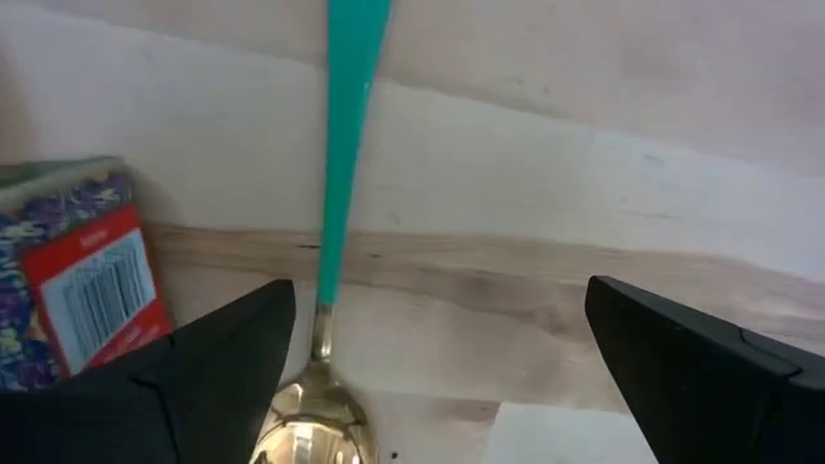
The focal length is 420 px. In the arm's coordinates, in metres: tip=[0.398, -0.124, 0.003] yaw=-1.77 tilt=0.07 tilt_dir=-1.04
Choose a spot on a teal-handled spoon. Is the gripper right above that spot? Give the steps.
Teal-handled spoon: pixel (338, 193)
Spot straight below the gripper: (446, 282)
Offset right in the image ≈ -0.029 m
Offset up in the image ≈ 0.027 m
Image right, in the arm's axes = (cos(yaw), sin(yaw)) = (cos(-1.77), sin(-1.77)) = (-0.198, -0.980)
Image up, in the arm's axes = (-sin(yaw), cos(yaw)) = (0.980, -0.198)
Move = offset right · image right + offset up · image up = -0.029 · (-0.198, -0.980) + 0.027 · (0.980, -0.198) = (0.032, 0.023) m
Goal = tip + move = (0.398, -0.124) + (0.032, 0.023) = (0.430, -0.101) m
Distance to move = √(0.032² + 0.023²) = 0.039 m
Lined up (within 0.02 m)? 0.039 ≥ 0.02, so no
